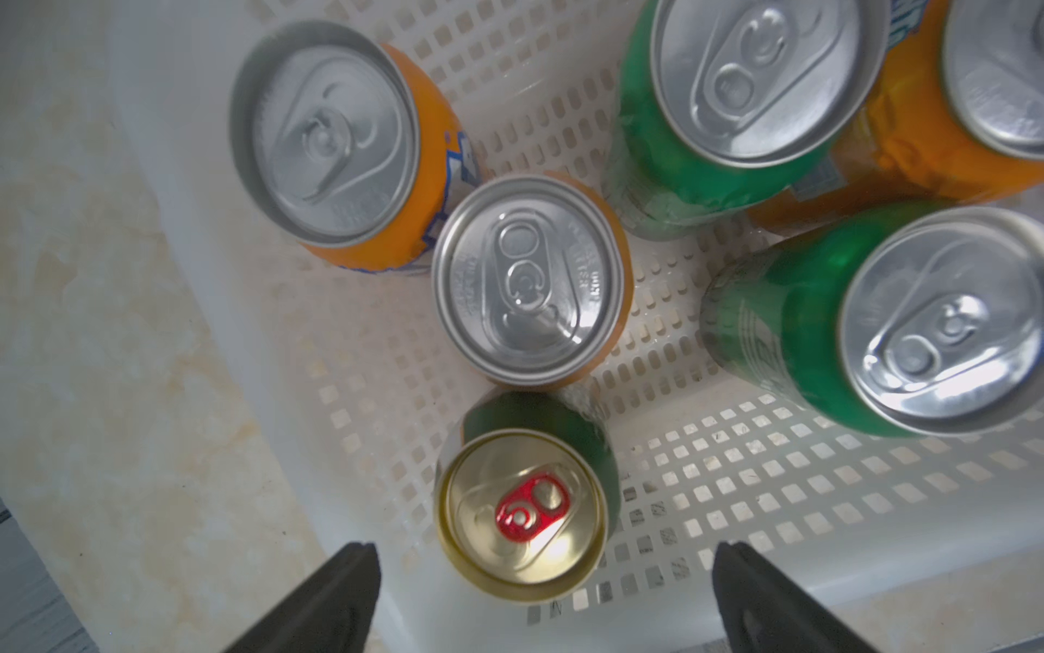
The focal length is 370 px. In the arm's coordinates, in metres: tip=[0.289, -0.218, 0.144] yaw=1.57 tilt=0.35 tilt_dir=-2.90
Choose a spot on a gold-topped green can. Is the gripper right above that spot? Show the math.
Gold-topped green can: pixel (519, 514)
Spot straight below the gripper: (536, 510)
Error right in the picture ≈ -0.005 m
Error up in the picture ≈ -0.002 m
Picture right, in the arm's axes = (cos(yaw), sin(yaw)) = (cos(1.57), sin(1.57)) = (0.001, 1.000)
Picture up, in the arm's axes = (-sin(yaw), cos(yaw)) = (-1.000, 0.001)
Move = error right * picture right + error up * picture up = -0.005 * (0.001, 1.000) + (-0.002) * (-1.000, 0.001) = (0.002, -0.005) m
Goal = tip + move = (0.289, -0.218) + (0.002, -0.005) = (0.291, -0.223) m
Length of the move = sqrt(0.002^2 + (-0.005)^2) = 0.005 m
Lined up (within 0.02 m)? 0.005 < 0.02, so yes
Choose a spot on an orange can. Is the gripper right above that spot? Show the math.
Orange can: pixel (532, 277)
Spot straight below the gripper: (536, 510)
Error right in the picture ≈ -0.001 m
Error up in the picture ≈ 0.065 m
Picture right, in the arm's axes = (cos(yaw), sin(yaw)) = (cos(1.57), sin(1.57)) = (0.001, 1.000)
Picture up, in the arm's axes = (-sin(yaw), cos(yaw)) = (-1.000, 0.001)
Move = error right * picture right + error up * picture up = -0.001 * (0.001, 1.000) + 0.065 * (-1.000, 0.001) = (-0.065, -0.001) m
Goal = tip + move = (0.289, -0.218) + (-0.065, -0.001) = (0.224, -0.219) m
Length of the move = sqrt((-0.065)^2 + (-0.001)^2) = 0.065 m
Lined up (within 0.02 m)? 0.065 >= 0.02, so no
